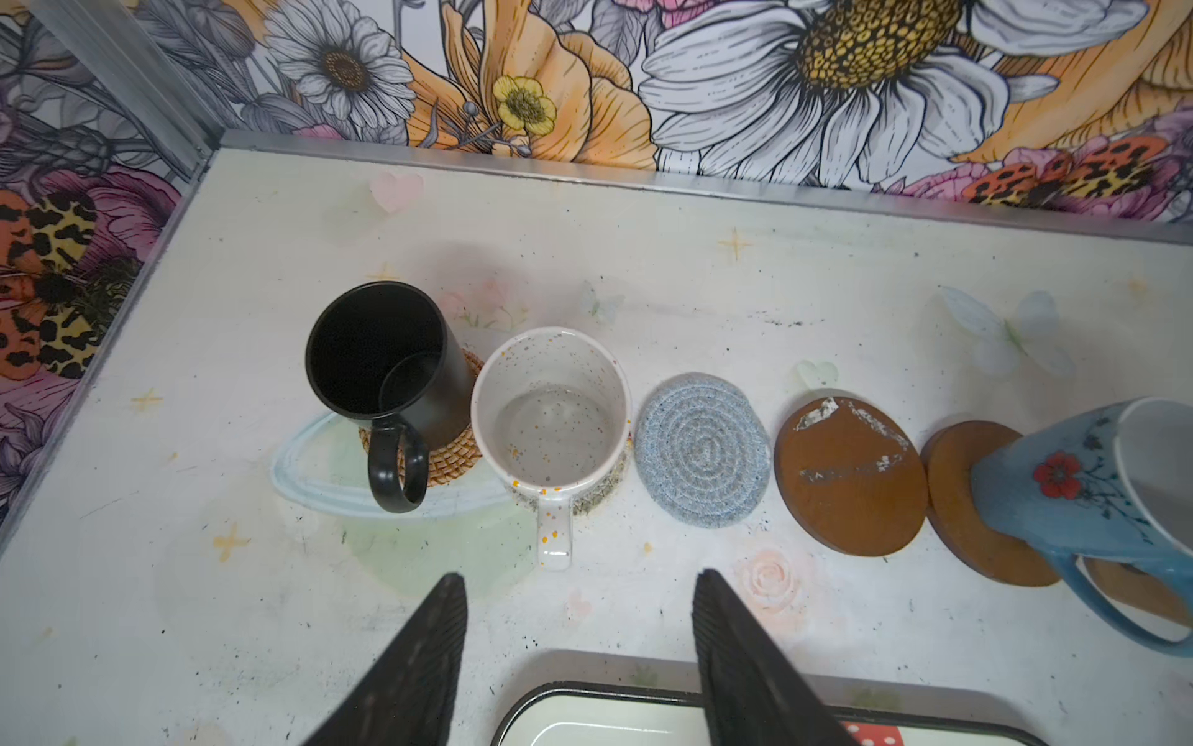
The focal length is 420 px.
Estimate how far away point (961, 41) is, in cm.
31.8
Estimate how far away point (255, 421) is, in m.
0.328
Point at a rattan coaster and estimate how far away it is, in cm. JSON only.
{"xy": [453, 459], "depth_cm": 31.6}
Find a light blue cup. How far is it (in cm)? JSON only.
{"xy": [1078, 511], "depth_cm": 23.5}
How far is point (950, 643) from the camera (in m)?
0.285
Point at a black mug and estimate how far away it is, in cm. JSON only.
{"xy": [387, 366], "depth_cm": 31.3}
